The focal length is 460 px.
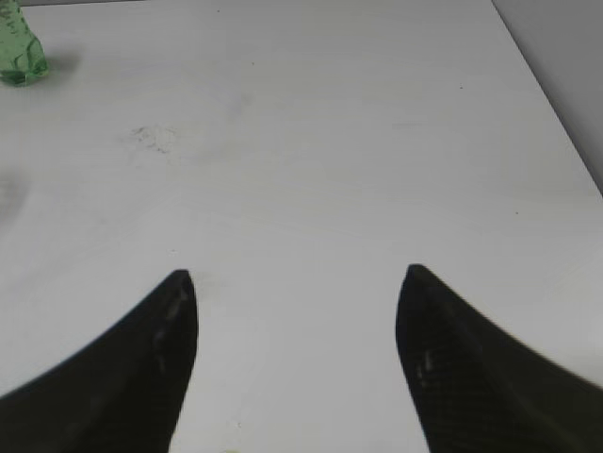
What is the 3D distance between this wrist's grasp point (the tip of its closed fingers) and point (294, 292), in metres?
0.249

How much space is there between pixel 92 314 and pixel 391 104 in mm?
351

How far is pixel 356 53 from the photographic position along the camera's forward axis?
21.82 inches

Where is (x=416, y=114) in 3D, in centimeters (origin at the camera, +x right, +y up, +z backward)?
(11.9, 10.0, -48.8)

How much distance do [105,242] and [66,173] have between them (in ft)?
0.322

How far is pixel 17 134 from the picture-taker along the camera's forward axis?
1.580 feet

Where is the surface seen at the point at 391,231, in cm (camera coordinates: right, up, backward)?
(7.6, -1.9, -40.1)

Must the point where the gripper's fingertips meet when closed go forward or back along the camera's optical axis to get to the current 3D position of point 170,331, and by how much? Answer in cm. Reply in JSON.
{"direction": "back", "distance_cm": 2.8}

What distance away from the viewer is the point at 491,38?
56.5 cm

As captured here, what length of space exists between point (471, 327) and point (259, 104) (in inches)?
17.40

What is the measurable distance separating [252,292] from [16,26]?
1.283ft

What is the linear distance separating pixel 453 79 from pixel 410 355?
46.8 cm

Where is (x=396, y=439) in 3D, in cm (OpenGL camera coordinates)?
(6.0, -15.0, -30.4)

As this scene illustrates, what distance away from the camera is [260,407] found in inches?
12.47

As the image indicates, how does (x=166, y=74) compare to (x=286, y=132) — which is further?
(x=166, y=74)

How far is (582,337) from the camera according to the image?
34.3 cm

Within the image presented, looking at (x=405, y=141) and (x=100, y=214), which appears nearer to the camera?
(x=100, y=214)

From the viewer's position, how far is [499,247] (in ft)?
1.278

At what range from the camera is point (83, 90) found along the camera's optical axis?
523 mm

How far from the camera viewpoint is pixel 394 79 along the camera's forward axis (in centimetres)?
52.4

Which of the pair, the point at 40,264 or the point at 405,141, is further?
the point at 405,141

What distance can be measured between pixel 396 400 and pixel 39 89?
0.494m

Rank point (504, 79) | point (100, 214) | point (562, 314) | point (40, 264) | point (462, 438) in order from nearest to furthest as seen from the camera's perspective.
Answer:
point (462, 438)
point (562, 314)
point (40, 264)
point (100, 214)
point (504, 79)

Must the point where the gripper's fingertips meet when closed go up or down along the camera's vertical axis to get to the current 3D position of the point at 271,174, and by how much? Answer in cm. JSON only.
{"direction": "up", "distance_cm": 5.9}

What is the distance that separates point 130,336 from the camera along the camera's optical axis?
0.084 metres

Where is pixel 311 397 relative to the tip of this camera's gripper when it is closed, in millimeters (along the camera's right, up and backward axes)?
(6, -104, -199)

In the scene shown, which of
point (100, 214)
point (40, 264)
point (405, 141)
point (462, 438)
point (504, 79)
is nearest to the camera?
point (462, 438)
